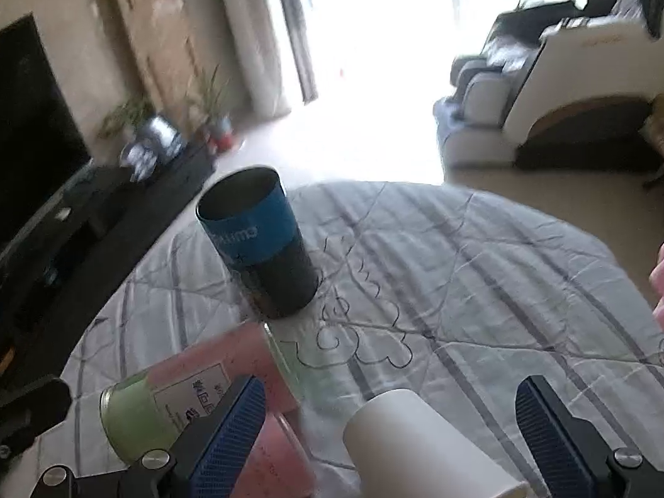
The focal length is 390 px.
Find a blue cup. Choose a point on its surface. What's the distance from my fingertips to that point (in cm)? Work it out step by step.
Where the fingertips would meet: pixel (393, 387), depth ≈ 12.9 cm
Blue cup: pixel (247, 216), depth ≈ 23.8 cm
Forward = object depth − fingertip depth = 23.8 − 12.9 = 10.9 cm
Right of the fingertips ≈ -9.4 cm
Down from the fingertips ≈ -7.8 cm
Total distance = √(forward² + right² + down²) = √(10.9² + (-9.4)² + (-7.8)²) = 16.4 cm
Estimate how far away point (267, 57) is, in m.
2.168
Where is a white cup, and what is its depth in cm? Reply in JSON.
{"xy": [439, 495], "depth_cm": 14.6}
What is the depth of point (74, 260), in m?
1.242
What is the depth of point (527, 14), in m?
1.509
